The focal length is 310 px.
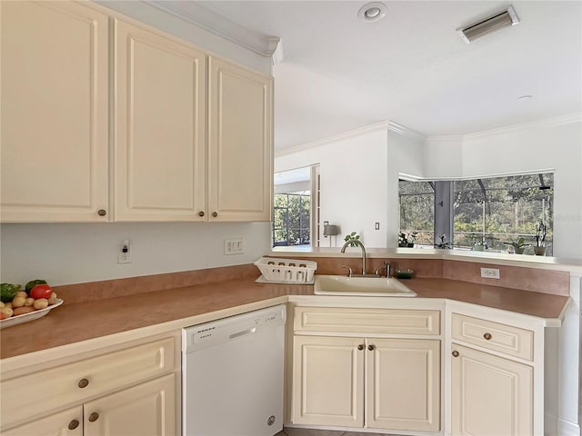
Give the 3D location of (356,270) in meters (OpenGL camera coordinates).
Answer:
(0.49, -0.39, -2.27)

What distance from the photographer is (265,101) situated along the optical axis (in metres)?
2.04

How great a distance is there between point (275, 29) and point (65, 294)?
6.74 feet

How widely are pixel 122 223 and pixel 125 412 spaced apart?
946mm

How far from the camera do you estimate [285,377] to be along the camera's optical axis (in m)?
1.78

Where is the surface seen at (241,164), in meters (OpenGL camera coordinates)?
(-0.31, 0.34, -1.94)

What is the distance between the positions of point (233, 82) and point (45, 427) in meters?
1.81

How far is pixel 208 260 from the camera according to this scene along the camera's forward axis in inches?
82.1

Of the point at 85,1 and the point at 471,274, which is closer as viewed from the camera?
the point at 85,1

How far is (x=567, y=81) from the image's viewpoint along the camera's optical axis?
2949mm

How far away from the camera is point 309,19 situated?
78.7 inches

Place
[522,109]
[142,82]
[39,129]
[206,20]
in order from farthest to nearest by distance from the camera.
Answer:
[522,109] → [206,20] → [142,82] → [39,129]

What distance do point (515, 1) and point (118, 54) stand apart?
228 cm

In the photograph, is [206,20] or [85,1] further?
[206,20]

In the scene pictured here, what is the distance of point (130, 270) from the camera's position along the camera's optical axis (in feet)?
5.74

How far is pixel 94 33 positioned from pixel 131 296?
130cm

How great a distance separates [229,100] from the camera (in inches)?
73.1

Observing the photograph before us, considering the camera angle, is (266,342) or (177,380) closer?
(177,380)

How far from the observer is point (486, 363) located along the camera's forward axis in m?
1.55

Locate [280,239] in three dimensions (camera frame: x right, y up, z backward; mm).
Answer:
(-316, -646, -9273)

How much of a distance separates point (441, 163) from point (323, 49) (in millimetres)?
3440

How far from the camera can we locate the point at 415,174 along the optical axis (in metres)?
4.84

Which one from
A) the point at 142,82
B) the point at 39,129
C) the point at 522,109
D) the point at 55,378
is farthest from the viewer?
the point at 522,109
